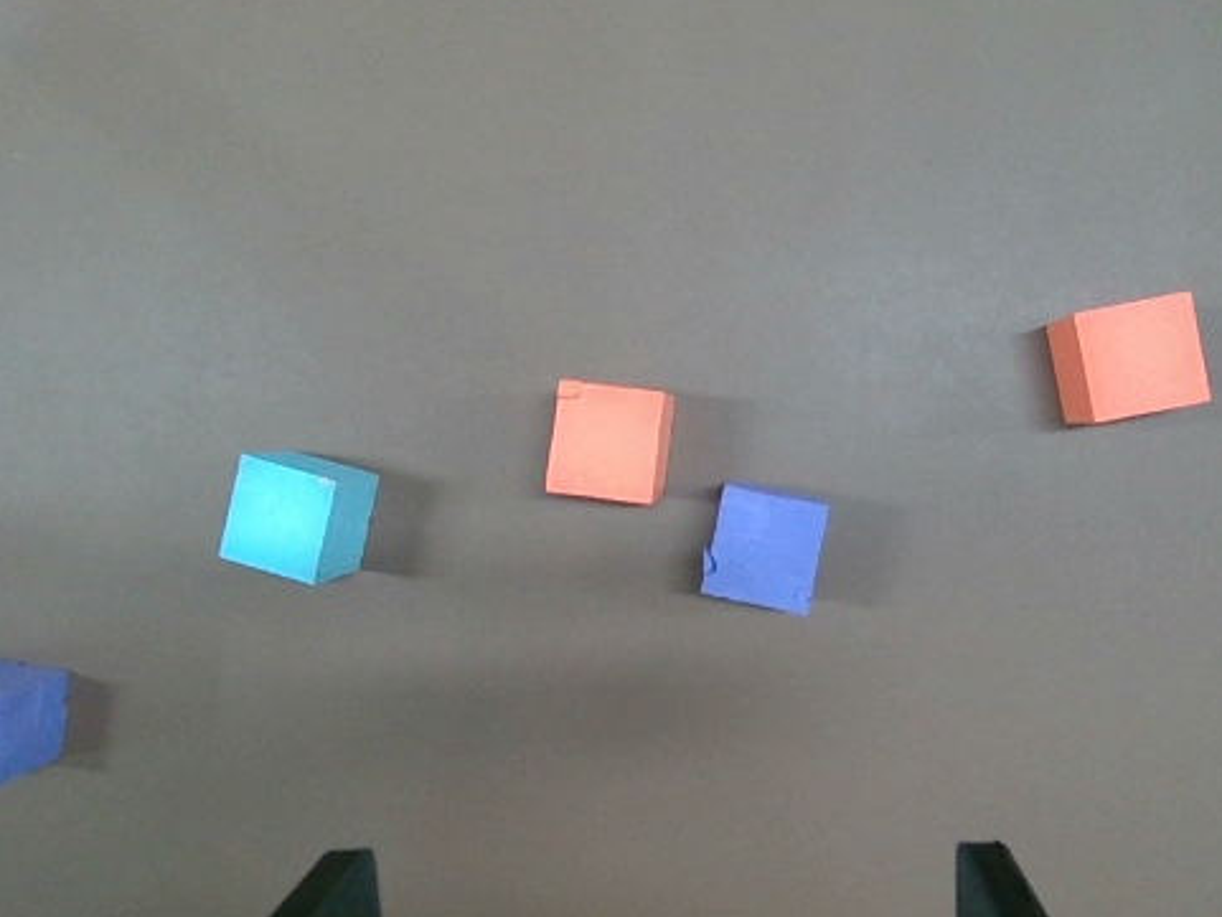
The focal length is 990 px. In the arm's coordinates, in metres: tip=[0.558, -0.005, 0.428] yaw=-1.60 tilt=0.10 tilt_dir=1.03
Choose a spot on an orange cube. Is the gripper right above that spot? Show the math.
Orange cube: pixel (1126, 361)
Going straight down, the gripper lands at: (769, 564)
Offset right in the picture ≈ 0.189 m
Offset up in the picture ≈ 0.107 m
Picture right, in the arm's axes = (cos(yaw), sin(yaw)) = (cos(-1.60), sin(-1.60)) = (-0.029, -1.000)
Picture up, in the arm's axes = (-sin(yaw), cos(yaw)) = (1.000, -0.029)
Move = offset right · picture right + offset up · picture up = 0.189 · (-0.029, -1.000) + 0.107 · (1.000, -0.029) = (0.102, -0.192) m
New position = tip + move = (0.558, -0.005) + (0.102, -0.192) = (0.660, -0.197) m
Length of the move = √(0.102² + (-0.192)²) = 0.217 m
Lined up (within 0.02 m)? 0.217 ≥ 0.02, so no
